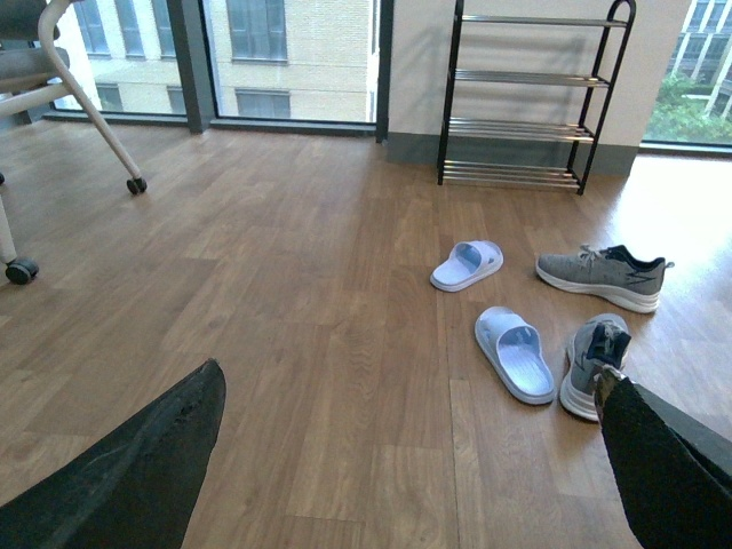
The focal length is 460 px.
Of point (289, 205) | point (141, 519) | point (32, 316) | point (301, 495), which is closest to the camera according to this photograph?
point (141, 519)

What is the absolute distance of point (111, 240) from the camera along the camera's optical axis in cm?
121.6

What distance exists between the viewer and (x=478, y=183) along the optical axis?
5.265 feet

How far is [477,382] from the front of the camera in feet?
2.56

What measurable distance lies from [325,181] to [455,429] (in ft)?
3.70

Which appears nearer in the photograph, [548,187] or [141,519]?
[141,519]

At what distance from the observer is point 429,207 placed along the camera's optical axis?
1422mm

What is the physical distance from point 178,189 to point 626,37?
4.834 ft

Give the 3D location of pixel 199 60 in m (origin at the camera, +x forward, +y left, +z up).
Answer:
(1.990, 0.729, 0.971)

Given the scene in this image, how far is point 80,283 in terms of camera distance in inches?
40.56

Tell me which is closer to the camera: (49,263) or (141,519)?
(141,519)

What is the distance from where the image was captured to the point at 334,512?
58.2cm

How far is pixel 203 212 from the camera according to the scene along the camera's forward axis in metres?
1.39

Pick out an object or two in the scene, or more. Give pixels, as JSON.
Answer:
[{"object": "shoe rack", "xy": [525, 96]}]

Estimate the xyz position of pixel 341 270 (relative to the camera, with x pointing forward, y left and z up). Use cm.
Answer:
(109.0, 5.7, 2.5)

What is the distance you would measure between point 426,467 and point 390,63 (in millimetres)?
1404

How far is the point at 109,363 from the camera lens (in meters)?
0.80

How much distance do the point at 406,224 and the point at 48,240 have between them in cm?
97.7
